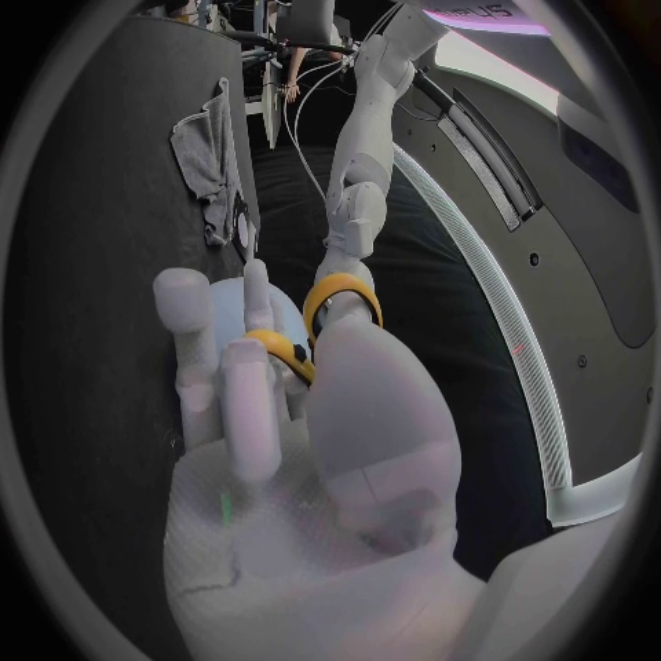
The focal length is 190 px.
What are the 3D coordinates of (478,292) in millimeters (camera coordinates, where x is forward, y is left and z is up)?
(1238, -1286, 247)

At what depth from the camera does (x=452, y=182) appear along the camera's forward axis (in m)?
1.319

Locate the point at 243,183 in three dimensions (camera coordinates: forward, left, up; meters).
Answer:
(0.475, 0.254, 0.360)

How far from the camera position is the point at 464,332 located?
104.8cm

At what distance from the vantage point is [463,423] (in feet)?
2.631

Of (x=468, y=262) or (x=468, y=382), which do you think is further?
(x=468, y=262)

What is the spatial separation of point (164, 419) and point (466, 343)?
1.398 metres

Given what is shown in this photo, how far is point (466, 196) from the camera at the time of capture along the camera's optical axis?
3.980 ft

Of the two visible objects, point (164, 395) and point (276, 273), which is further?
point (276, 273)

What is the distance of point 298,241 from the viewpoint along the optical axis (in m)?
1.139

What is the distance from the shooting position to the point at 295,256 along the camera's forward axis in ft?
3.535

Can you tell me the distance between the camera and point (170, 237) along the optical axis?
7.08 inches

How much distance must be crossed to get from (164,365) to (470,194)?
201.9 cm

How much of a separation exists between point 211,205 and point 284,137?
269.3cm

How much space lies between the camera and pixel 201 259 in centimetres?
26.4

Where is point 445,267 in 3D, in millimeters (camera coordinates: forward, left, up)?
(1283, -966, 397)

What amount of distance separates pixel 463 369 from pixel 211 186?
1304 mm

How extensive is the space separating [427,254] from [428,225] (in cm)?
41.3

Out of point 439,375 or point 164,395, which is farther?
point 439,375

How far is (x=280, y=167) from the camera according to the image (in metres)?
1.666

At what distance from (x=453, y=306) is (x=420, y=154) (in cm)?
157.1

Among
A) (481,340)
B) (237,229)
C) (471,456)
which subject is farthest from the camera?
(481,340)

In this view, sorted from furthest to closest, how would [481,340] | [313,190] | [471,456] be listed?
1. [313,190]
2. [481,340]
3. [471,456]
